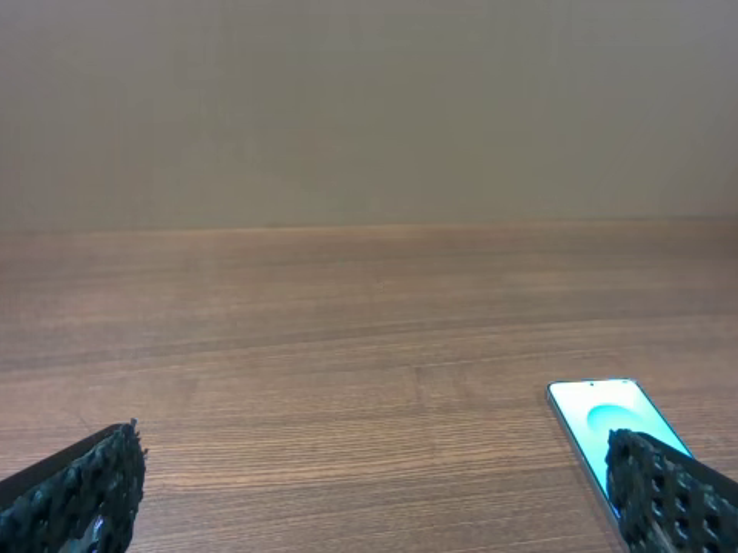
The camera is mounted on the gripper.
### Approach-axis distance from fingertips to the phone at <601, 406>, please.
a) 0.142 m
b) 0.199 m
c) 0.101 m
b) 0.199 m

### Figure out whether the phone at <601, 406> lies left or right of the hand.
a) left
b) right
b) right

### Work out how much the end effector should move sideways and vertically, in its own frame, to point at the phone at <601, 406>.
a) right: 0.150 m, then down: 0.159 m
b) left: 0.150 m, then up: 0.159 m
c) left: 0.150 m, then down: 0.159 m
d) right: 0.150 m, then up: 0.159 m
a) right: 0.150 m, then down: 0.159 m

